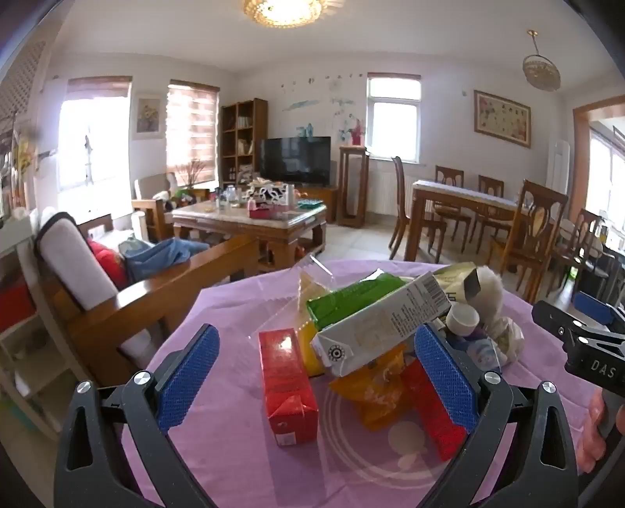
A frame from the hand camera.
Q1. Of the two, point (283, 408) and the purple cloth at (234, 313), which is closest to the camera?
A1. Point (283, 408).

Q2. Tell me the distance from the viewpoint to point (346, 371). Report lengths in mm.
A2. 155 mm.

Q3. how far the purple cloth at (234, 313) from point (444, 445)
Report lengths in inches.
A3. 11.6 in.

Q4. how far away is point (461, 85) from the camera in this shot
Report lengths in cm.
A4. 212.3 cm.

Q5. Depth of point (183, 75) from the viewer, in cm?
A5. 248.9 cm.

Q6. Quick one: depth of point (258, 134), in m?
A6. 3.441 m.

